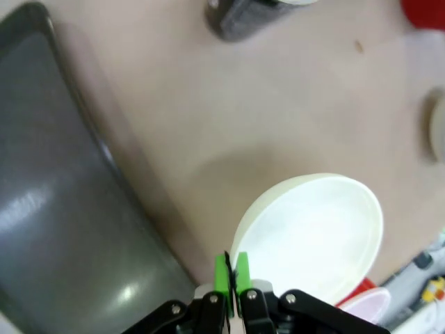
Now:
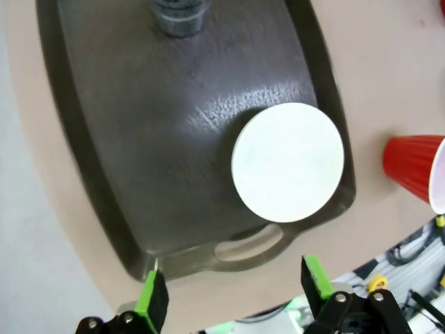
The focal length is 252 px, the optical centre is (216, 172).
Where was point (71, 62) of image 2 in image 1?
out of view
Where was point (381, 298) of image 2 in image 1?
on the gripper
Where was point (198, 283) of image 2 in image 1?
out of view
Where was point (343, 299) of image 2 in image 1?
on the gripper
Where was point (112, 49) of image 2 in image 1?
out of view
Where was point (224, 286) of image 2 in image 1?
out of view
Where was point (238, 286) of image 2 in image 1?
out of view
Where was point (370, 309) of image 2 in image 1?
on the gripper
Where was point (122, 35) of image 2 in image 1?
out of view
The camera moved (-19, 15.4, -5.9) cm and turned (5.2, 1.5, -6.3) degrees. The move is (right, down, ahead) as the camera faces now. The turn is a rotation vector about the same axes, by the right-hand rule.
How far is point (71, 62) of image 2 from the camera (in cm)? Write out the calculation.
Match in image 1: out of view, so can't triangulate
Estimated depth ≈ 20.3 cm
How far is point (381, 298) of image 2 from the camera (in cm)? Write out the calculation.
Match in image 1: it moves with the camera, so can't triangulate
Estimated depth ≈ 7.8 cm
